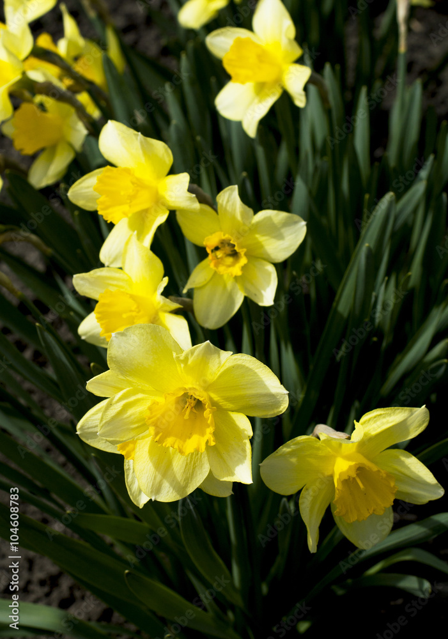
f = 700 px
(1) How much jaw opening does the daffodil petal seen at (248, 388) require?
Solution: 0.9in
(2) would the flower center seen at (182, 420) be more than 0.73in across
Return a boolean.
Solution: true
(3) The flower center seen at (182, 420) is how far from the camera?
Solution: 12.2in
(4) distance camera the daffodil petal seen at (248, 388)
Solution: 12.0in
